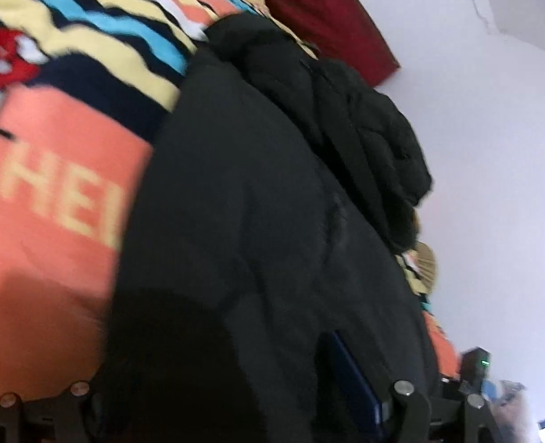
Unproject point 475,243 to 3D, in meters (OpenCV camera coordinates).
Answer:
(0.868, 0.058, 0.929)

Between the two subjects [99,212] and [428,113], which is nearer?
[99,212]

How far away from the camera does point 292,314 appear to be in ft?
0.378

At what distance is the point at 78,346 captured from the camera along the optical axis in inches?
2.89

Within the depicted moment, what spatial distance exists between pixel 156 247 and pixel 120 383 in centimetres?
5.3

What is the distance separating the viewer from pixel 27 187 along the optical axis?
0.256 ft

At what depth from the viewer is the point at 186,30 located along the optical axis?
0.926ft

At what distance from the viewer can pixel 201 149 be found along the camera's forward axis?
13.8 centimetres

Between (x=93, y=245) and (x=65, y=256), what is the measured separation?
0.013m

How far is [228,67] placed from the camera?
0.784 feet

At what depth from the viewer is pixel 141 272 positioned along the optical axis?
0.093m

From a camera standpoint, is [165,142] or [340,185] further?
[340,185]

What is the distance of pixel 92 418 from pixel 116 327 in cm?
3.5

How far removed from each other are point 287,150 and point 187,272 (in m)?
0.130

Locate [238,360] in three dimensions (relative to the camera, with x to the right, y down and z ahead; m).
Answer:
(-0.011, 0.049, 0.088)

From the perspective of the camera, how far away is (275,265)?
0.413 feet

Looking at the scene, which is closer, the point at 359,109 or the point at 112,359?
the point at 112,359

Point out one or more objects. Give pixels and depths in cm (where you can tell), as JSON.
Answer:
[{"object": "dark red headboard", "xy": [318, 6]}, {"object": "black puffer jacket", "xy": [246, 226], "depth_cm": 12.9}]
